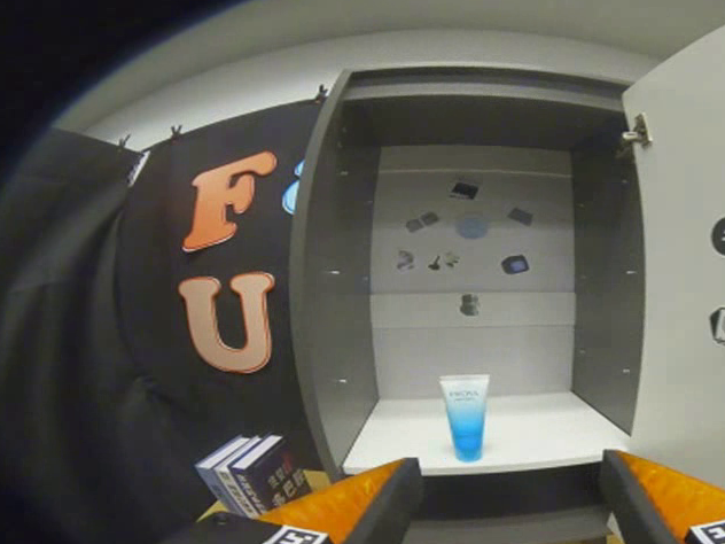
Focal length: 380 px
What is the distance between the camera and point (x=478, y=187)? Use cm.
Looks like 68.2 cm.

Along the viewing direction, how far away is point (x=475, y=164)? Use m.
Maybe 0.686 m.

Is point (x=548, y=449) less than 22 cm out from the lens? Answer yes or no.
No.

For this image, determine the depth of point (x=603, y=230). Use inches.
Close to 18.9 in.

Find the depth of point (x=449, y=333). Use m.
Somewhere near 0.674 m.

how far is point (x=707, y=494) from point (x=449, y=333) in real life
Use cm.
approx 62.4 cm

